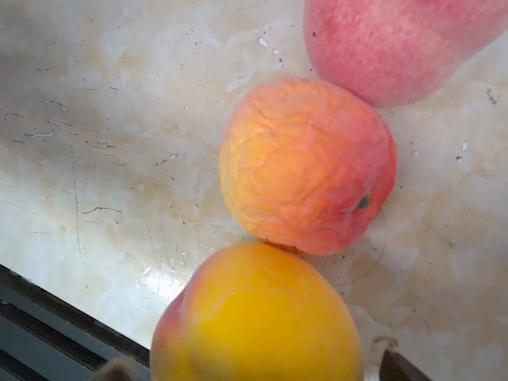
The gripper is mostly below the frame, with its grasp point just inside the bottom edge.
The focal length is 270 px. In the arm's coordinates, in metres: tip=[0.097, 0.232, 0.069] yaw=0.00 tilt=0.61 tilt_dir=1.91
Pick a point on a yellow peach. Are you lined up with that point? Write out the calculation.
Yellow peach: pixel (254, 319)
Where the gripper would land if it went straight down: (256, 372)
Error right in the picture: about 0.002 m
Error up in the picture: about 0.020 m
Picture right, in the arm's axes = (cos(yaw), sin(yaw)) = (cos(0.00), sin(0.00)) = (1.000, 0.000)
Picture up, in the arm's axes = (-sin(yaw), cos(yaw)) = (0.000, 1.000)
Move = error right * picture right + error up * picture up = 0.002 * (1.000, 0.000) + 0.020 * (0.000, 1.000) = (0.002, 0.020) m
Target = tip + move = (0.097, 0.232) + (0.002, 0.020) = (0.099, 0.252) m
Distance to move = sqrt(0.002^2 + 0.020^2) = 0.02010 m
Lined up (within 0.02 m)? 0.02010 >= 0.02, so no
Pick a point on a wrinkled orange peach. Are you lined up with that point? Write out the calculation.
Wrinkled orange peach: pixel (307, 166)
Where the gripper would land if it went straight down: (256, 372)
Error right in the picture: about 0.019 m
Error up in the picture: about 0.067 m
Picture right, in the arm's axes = (cos(yaw), sin(yaw)) = (cos(0.00), sin(0.00)) = (1.000, 0.000)
Picture up, in the arm's axes = (-sin(yaw), cos(yaw)) = (0.000, 1.000)
Move = error right * picture right + error up * picture up = 0.019 * (1.000, 0.000) + 0.067 * (0.000, 1.000) = (0.019, 0.067) m
Target = tip + move = (0.097, 0.232) + (0.019, 0.067) = (0.116, 0.299) m
Distance to move = sqrt(0.019^2 + 0.067^2) = 0.070 m
Lined up (within 0.02 m)? 0.070 >= 0.02, so no
